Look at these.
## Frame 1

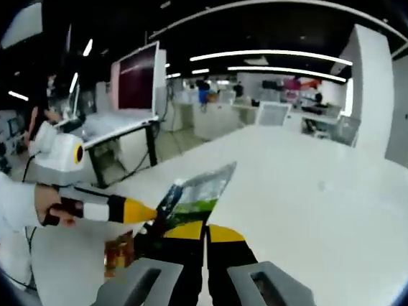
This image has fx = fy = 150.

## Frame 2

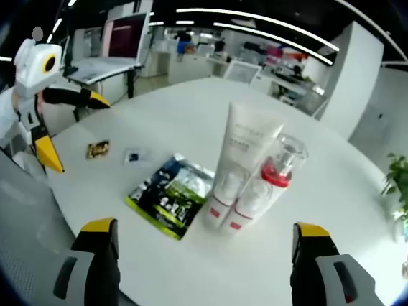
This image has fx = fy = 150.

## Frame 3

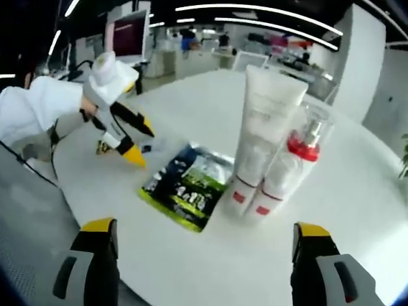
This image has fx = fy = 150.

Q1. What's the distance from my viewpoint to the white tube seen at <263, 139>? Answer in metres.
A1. 0.15

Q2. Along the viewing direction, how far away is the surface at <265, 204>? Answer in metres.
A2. 0.15

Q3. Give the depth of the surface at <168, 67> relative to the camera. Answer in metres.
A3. 3.02

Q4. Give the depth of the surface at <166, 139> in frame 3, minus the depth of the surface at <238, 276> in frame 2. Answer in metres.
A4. 0.17

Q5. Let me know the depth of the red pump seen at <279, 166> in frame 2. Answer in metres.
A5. 0.15

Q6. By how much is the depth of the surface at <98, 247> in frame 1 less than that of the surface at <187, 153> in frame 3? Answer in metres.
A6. 0.13

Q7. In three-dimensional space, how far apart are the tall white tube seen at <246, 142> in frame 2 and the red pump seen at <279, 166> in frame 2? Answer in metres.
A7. 0.05

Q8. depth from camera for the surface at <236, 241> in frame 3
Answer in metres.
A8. 0.18

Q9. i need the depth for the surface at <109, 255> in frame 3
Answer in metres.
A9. 0.06

